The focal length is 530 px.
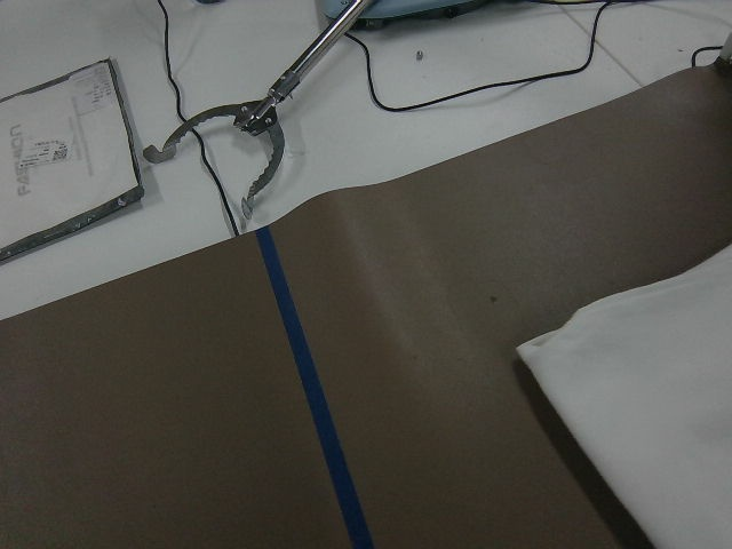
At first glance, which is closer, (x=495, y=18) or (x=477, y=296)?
(x=477, y=296)

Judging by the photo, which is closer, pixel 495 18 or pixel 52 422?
pixel 52 422

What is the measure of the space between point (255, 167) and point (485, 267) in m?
0.31

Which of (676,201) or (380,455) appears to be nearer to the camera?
(380,455)

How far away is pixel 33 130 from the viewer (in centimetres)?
62.6

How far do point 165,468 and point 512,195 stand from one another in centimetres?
27.5

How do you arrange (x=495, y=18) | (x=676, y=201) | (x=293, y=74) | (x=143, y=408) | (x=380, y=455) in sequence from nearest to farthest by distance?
(x=380, y=455) → (x=143, y=408) → (x=676, y=201) → (x=293, y=74) → (x=495, y=18)

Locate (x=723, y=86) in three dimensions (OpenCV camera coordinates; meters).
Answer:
(0.263, -0.141, 0.390)

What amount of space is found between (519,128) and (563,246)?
24.3 cm

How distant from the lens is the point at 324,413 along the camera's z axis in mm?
299

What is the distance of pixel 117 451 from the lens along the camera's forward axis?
0.30 meters

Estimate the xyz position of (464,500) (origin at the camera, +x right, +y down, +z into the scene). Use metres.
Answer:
(0.049, 0.112, 0.267)

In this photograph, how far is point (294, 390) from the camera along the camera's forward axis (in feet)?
1.01

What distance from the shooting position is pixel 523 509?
0.26 m

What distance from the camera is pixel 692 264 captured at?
32.0 centimetres

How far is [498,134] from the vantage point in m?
0.54

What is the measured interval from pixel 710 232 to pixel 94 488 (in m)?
0.39

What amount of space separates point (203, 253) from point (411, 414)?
18.2 cm

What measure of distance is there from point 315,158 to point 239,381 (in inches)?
11.80

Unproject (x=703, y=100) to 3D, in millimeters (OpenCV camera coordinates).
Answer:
(246, -130, 386)

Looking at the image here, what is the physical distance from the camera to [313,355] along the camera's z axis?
31.9cm

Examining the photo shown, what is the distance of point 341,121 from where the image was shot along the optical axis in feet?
1.89

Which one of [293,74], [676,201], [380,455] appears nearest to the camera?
[380,455]
